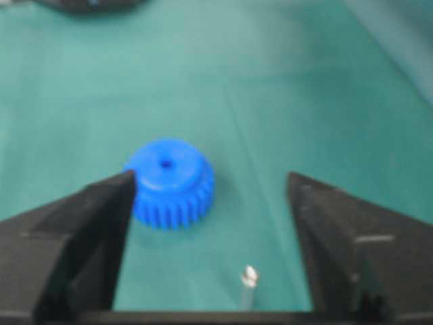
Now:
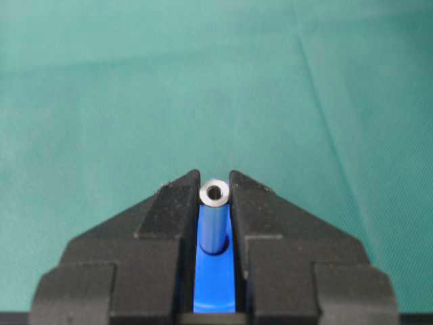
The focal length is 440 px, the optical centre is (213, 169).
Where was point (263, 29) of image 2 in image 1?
[203, 79]
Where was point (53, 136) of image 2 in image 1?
[69, 132]
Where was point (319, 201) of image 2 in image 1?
[232, 162]
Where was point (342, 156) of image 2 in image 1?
[247, 141]
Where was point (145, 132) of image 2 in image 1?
[127, 130]
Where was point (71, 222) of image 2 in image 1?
[80, 174]
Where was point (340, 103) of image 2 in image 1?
[247, 116]
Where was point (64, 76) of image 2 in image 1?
[77, 101]
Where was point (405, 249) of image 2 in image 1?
[281, 184]
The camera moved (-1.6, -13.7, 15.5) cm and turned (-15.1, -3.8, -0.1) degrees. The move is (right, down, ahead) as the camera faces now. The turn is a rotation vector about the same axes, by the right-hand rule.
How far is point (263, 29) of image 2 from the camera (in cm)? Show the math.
Same point in image 1: (203, 79)
Lens distortion: small
Without the rotation = (203, 79) rotated by (15.1, 3.8, 0.1) degrees = (233, -52)
Disparity in y = -52 - 29 = -81 px
Pixels from centre = -52 - 169 = -221 px
Depth = (focal length · move down - pixels from centre · move ahead) / disparity = (440 · (-13.7) - (-221) · 15.5) / (-81) = (-6028 - (-3425.5)) / (-81) = -2602.5 / (-81) = 32.1 cm
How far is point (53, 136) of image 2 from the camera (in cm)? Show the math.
Same point in image 1: (69, 132)
Lens distortion: small
Without the rotation = (69, 132) rotated by (15.1, 3.8, 0.1) degrees = (94, 11)
Disparity in y = 11 - 136 = -125 px
Pixels from centre = 11 - 169 = -158 px
Depth = (focal length · move down - pixels from centre · move ahead) / disparity = (440 · (-13.7) - (-158) · 15.5) / (-125) = (-6028 - (-2449)) / (-125) = -3579 / (-125) = 28.6 cm
